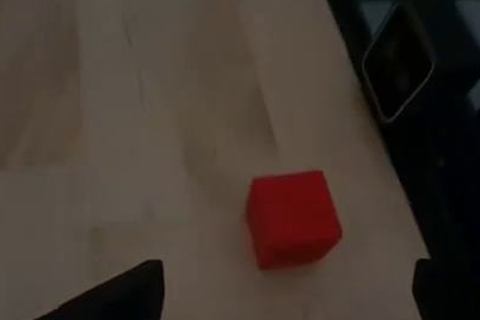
the small red cube forward offset from fingertips along the gripper's axis: 1.7 inches
